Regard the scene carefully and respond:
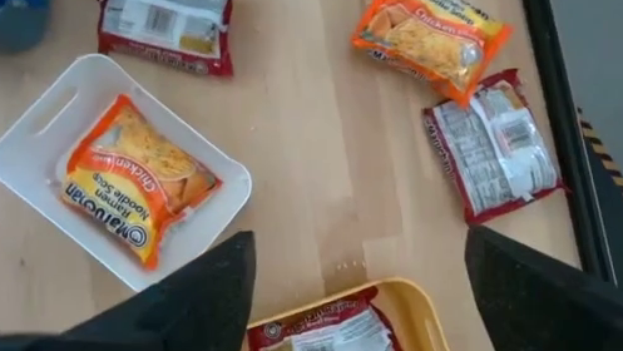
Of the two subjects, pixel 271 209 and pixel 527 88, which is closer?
pixel 271 209

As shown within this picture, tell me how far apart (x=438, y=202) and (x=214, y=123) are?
0.257 m

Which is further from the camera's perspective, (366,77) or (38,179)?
(366,77)

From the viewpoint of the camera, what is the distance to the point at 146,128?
40.2cm

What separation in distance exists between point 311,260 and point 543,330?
367 millimetres

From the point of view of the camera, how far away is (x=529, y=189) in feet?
1.361

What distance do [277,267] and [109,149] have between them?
200 mm

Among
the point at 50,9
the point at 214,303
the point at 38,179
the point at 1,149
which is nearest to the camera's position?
the point at 214,303

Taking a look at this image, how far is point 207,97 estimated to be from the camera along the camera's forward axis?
448mm

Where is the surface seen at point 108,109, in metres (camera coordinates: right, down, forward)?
(-0.201, -0.065, 0.409)

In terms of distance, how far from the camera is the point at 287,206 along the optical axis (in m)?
0.437

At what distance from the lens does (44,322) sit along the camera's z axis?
407mm

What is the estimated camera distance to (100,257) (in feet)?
1.139

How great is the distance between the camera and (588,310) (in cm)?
6.0

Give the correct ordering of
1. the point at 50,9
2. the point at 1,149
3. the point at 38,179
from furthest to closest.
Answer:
the point at 50,9, the point at 38,179, the point at 1,149

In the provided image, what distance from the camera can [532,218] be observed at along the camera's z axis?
44.8 cm

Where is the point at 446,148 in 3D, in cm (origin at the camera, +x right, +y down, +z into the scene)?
(14.5, -2.9, 43.3)

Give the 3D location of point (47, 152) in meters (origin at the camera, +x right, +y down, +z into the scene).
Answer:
(-0.252, -0.022, 0.393)

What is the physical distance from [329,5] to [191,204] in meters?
0.271

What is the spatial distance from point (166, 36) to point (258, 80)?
0.336 feet

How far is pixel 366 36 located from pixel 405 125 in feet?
0.343

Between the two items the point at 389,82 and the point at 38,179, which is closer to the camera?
the point at 38,179

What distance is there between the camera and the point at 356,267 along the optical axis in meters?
0.431
